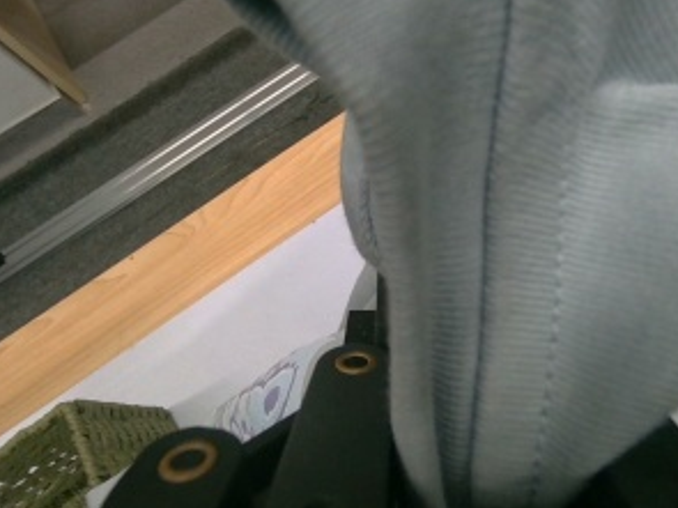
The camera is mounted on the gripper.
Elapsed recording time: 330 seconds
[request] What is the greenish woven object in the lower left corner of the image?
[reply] It is a woven basket.
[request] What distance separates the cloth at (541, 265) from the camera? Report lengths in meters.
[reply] 0.056m
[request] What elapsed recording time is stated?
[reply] The stated elapsed recording time is 330 seconds.
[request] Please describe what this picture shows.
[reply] The picture shows a tilted close-up view of light grey ribbed fabric beside black gripper parts, with a woven basket, a white surface, a light wooden strip and a dark grey area with a metallic rail behind them.
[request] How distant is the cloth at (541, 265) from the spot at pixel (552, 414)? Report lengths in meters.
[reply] 0.018m
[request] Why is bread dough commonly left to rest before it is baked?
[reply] It is left to rest so that the yeast can produce gas and make the dough rise.
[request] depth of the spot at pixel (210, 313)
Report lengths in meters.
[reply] 0.461m
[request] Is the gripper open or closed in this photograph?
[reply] The gripper appears to be closed, or nearly so, around grey fabric, although the fabric hides part of it.
